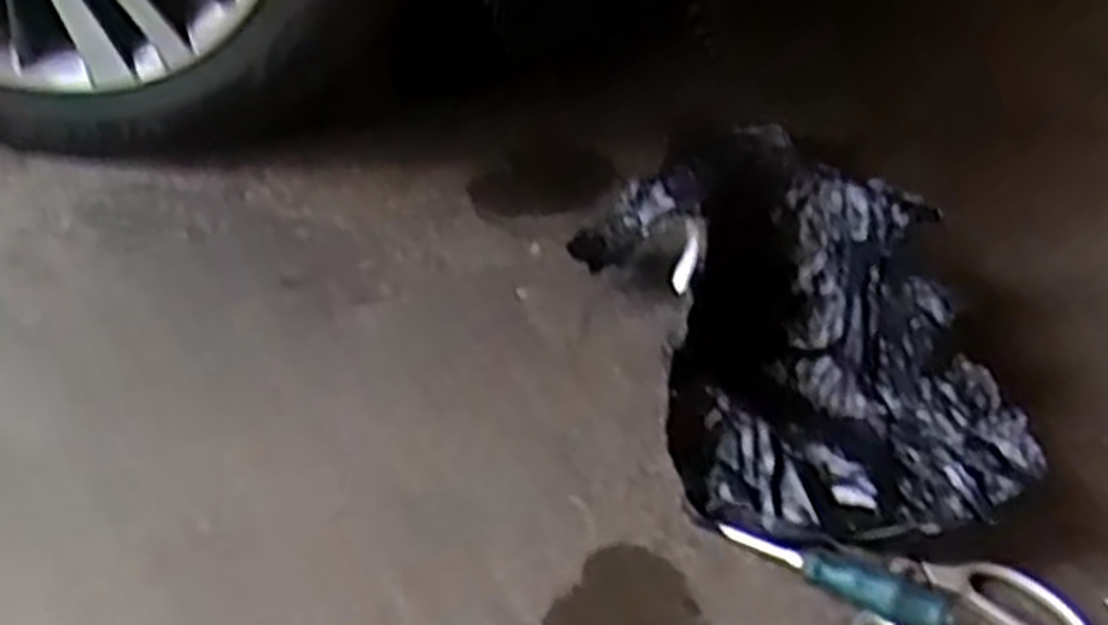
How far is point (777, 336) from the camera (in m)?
0.783
